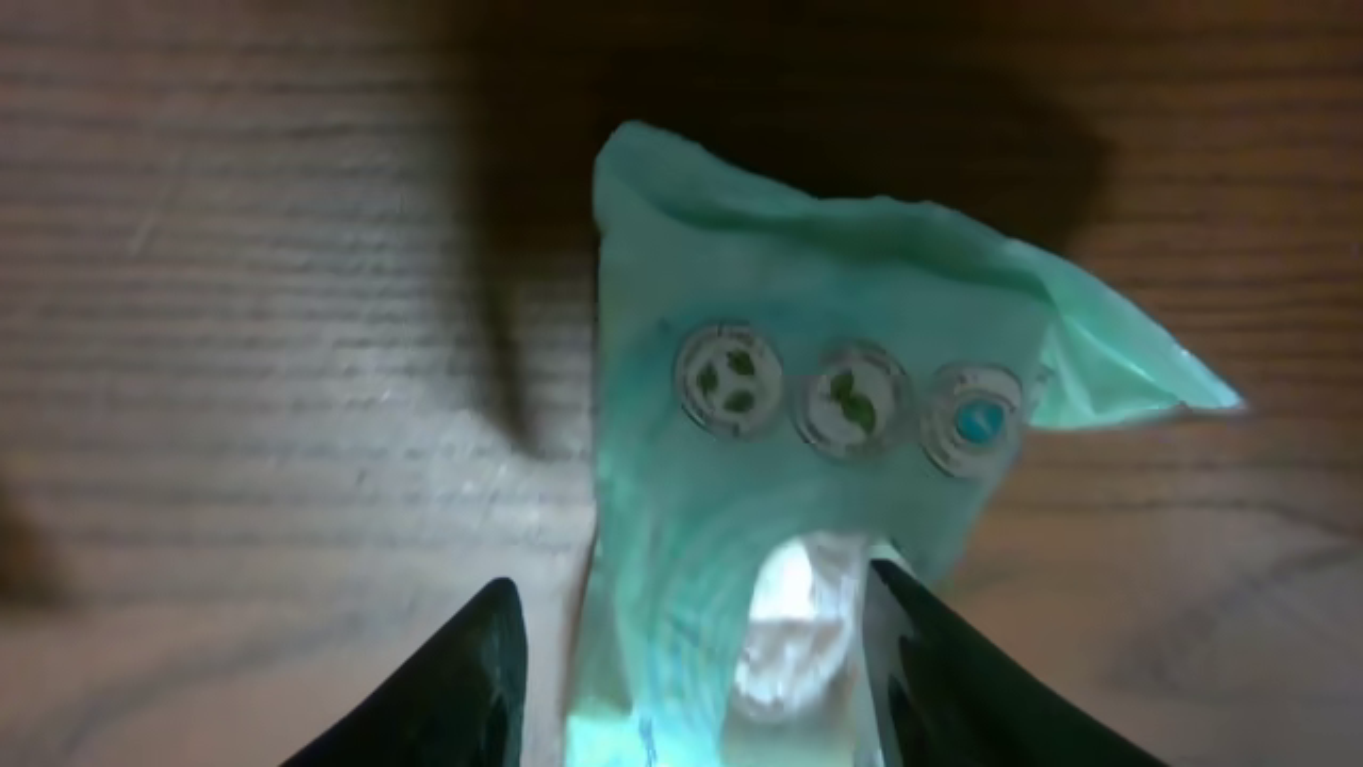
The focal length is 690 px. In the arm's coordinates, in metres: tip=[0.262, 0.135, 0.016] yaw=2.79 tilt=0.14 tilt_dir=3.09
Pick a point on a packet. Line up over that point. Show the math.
Packet: at (855, 427)
Going straight down, the gripper lands at: (674, 634)
Offset right in the image: about 0.023 m
Offset up in the image: about 0.031 m
Image right, in the arm's axes = (cos(yaw), sin(yaw)) = (cos(2.79), sin(2.79)) = (-0.939, 0.344)
Image up, in the arm's axes = (-sin(yaw), cos(yaw)) = (-0.344, -0.939)
Move = offset right * image right + offset up * image up = 0.023 * (-0.939, 0.344) + 0.031 * (-0.344, -0.939) = (-0.032, -0.021) m
Target = tip + move = (0.262, 0.135) + (-0.032, -0.021) = (0.230, 0.114) m
Length of the move = sqrt((-0.032)^2 + (-0.021)^2) = 0.038 m
Lined up to begin with (within 0.02 m)? 0.038 >= 0.02, so no
